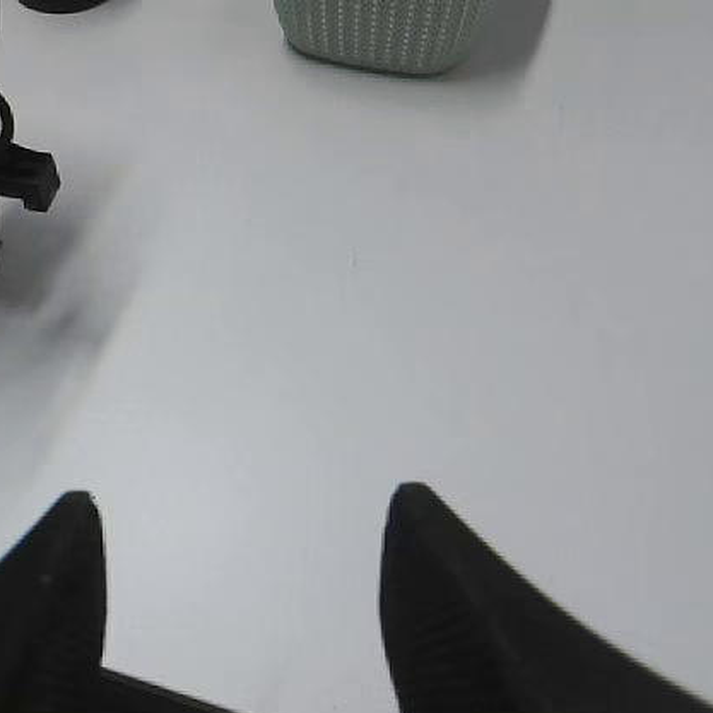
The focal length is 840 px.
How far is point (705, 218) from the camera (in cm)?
45.0
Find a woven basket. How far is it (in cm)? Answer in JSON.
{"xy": [382, 35], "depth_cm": 49.7}
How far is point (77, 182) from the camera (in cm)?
48.1
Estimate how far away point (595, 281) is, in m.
0.429
